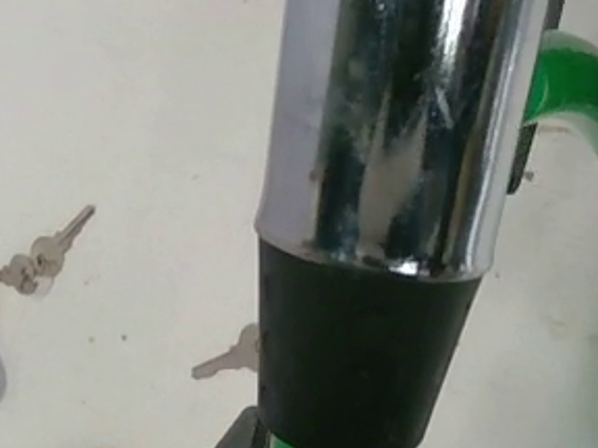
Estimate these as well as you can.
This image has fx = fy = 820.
In the depth comparison of the lock cylinder located at x=408, y=50 and the spot at x=545, y=276, the closer one is the lock cylinder located at x=408, y=50.
The z-distance from the camera to the spot at x=308, y=322 is 3 in.
The 3D distance between the spot at x=557, y=341 and the lock cylinder located at x=408, y=50 comes to 9 in.
The distance from the camera to the spot at x=11, y=241 comes out to 16 in.
The actual distance between the spot at x=227, y=210 and the spot at x=11, y=241 is close to 5 in.
The distance separating the spot at x=308, y=322 and the spot at x=461, y=77 is roughly 1 in.
The estimated distance from the spot at x=302, y=334 to the spot at x=545, y=276 is 9 in.
